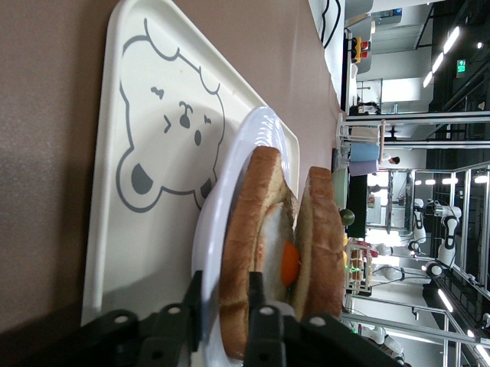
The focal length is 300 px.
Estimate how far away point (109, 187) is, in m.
0.134
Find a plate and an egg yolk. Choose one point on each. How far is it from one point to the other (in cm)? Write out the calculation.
Plate: pixel (261, 129), depth: about 22.0 cm
Egg yolk: pixel (289, 267), depth: about 18.3 cm
Gap in the image plane: about 9.4 cm
Depth gap = 22.0 - 18.3 = 3.7 cm
Straight-line distance = sqrt(gap in the image plane^2 + depth gap^2) = sqrt(9.4^2 + 3.7^2) = 10.1 cm
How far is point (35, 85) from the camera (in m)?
0.107
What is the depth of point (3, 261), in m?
0.099
